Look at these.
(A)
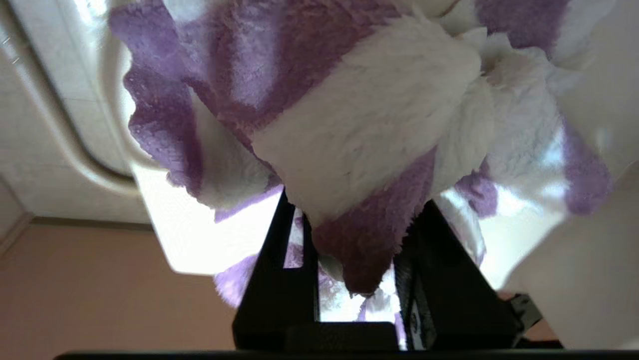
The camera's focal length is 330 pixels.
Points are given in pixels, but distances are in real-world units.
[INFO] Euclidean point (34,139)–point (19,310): 61.9 cm
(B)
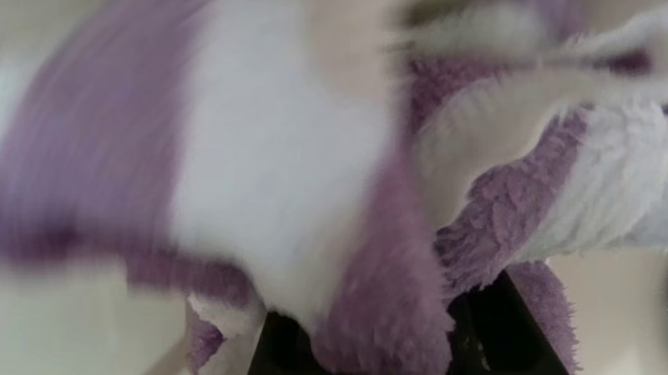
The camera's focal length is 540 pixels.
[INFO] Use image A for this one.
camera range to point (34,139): 118.1 cm
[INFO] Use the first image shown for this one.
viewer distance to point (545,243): 16.8 cm
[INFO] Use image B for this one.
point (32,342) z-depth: 13.8 cm
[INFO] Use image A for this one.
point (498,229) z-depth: 16.7 cm
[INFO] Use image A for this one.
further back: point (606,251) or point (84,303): point (84,303)
